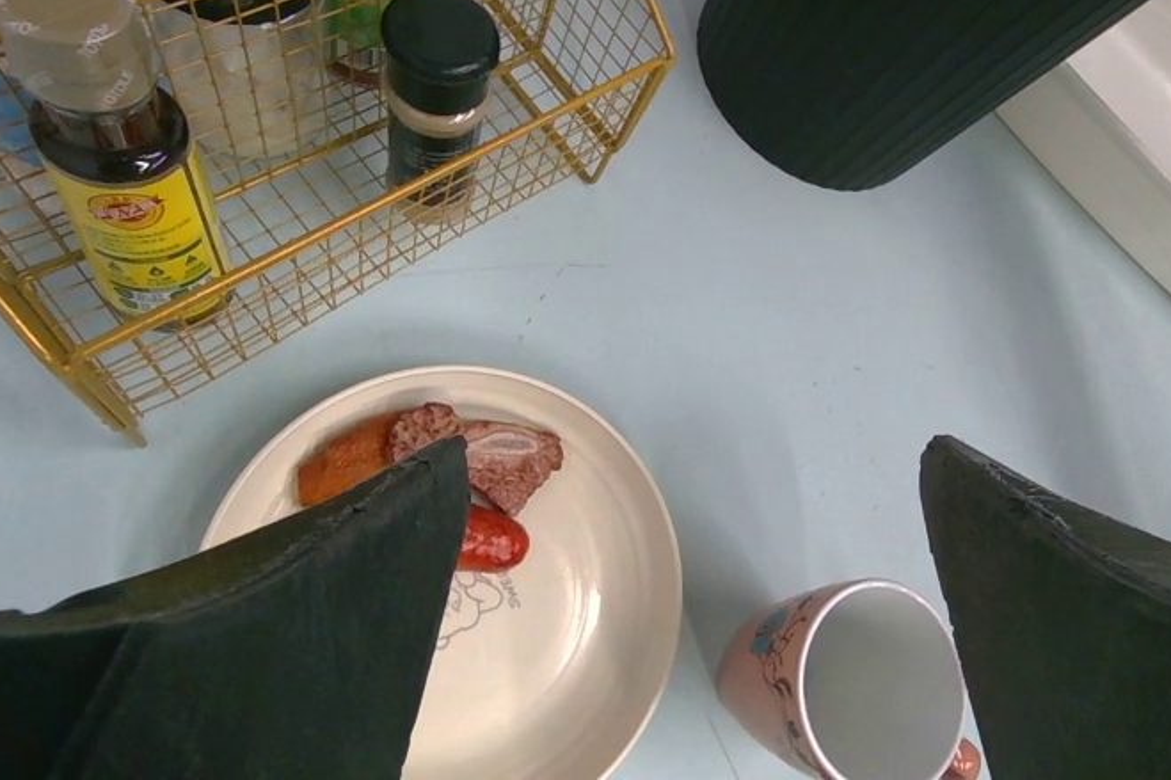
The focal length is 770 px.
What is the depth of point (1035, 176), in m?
0.608
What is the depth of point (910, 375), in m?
0.490
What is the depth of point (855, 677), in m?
0.358
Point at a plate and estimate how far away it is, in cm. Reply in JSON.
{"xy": [562, 628], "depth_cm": 35.4}
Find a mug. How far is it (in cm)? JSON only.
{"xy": [839, 674], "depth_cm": 36.7}
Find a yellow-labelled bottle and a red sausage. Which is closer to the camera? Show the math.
Yellow-labelled bottle: pixel (107, 123), depth ≈ 20.0 cm
Red sausage: pixel (494, 548), depth ≈ 33.1 cm
Compare the depths: 20.0 < 33.1
Closer: yellow-labelled bottle
